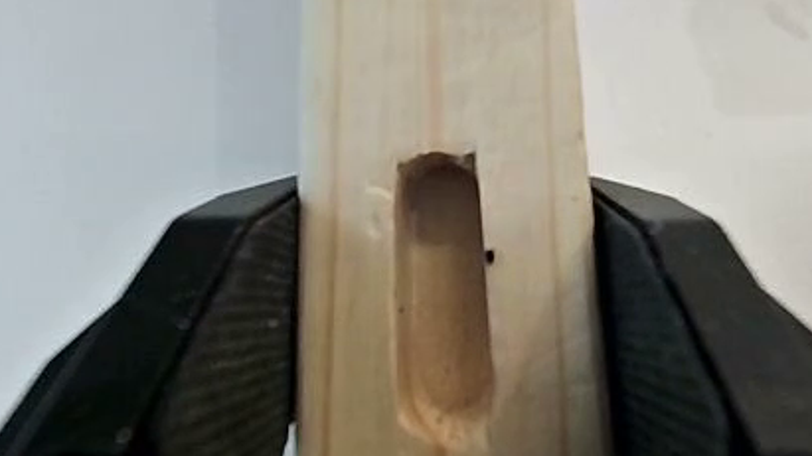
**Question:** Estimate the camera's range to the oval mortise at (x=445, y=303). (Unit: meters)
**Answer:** Around 0.080 meters.

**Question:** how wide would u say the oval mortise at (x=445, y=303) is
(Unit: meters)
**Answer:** Probably around 0.012 meters.

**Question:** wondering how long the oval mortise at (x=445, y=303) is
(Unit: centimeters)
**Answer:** around 3.8 centimeters

